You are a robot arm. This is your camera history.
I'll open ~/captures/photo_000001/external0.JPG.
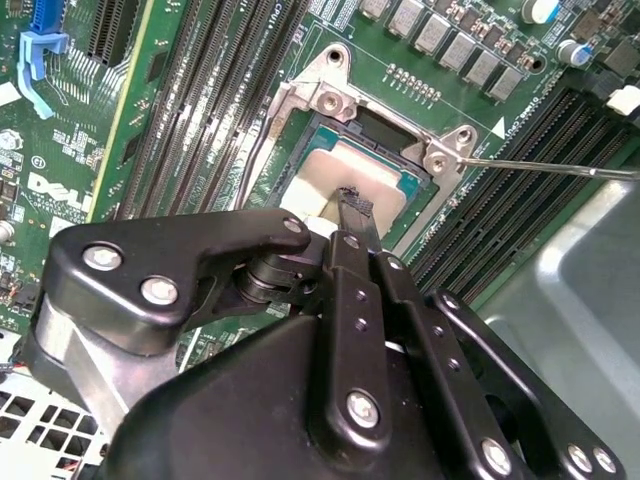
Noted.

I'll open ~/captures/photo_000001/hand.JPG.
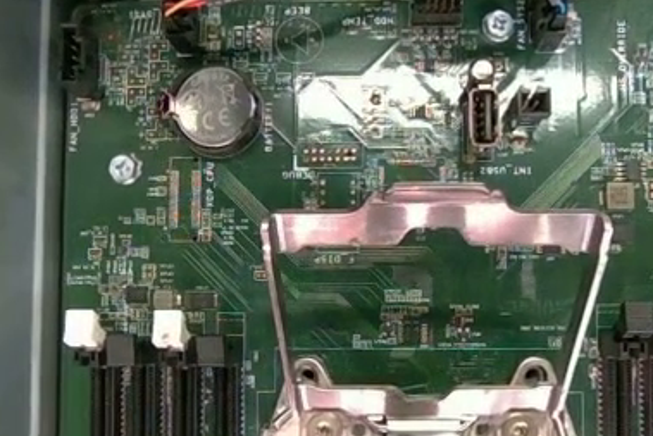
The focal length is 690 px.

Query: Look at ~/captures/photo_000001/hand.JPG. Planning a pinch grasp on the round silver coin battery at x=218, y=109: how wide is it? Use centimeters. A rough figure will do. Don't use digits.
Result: Two centimetres
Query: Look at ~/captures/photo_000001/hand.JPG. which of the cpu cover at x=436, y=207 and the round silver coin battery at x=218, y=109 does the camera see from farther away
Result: The round silver coin battery
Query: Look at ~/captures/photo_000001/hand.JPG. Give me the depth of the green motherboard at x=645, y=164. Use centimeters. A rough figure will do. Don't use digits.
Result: Seventeen centimetres
